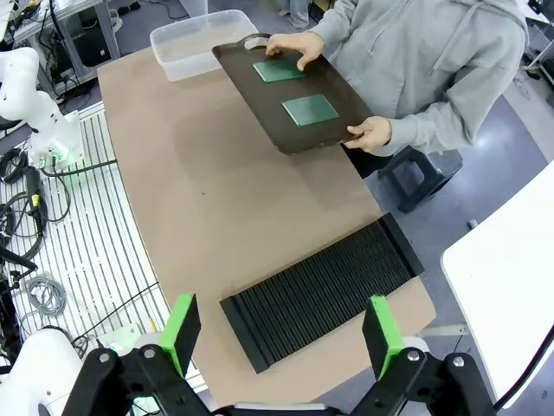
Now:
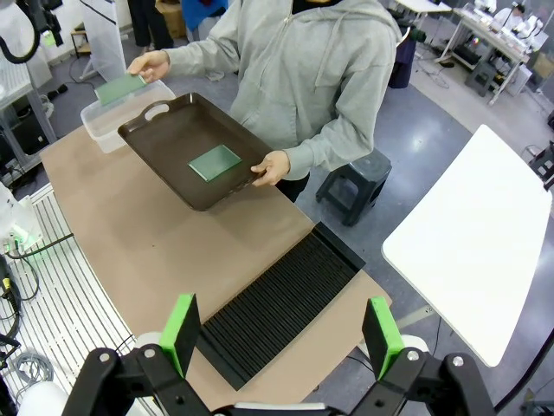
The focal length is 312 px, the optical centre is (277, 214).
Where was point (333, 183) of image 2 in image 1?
[399, 164]
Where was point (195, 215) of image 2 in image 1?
[256, 170]
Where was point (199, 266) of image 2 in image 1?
[249, 228]
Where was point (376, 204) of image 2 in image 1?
[435, 198]
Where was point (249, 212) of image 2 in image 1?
[316, 181]
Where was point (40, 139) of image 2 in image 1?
[102, 52]
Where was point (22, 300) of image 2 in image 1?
[49, 220]
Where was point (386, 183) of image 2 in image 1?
[451, 179]
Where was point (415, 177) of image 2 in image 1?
[479, 180]
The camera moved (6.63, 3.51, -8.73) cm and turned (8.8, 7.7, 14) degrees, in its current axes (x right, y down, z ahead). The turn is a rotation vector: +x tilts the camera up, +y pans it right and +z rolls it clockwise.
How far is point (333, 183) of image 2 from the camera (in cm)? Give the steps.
Same point in image 1: (399, 164)
Lens distortion: too large to triangulate
Estimated depth ≈ 197.8 cm
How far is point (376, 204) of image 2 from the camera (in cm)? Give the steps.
Same point in image 1: (435, 198)
Lens distortion: too large to triangulate
Estimated depth ≈ 212.3 cm
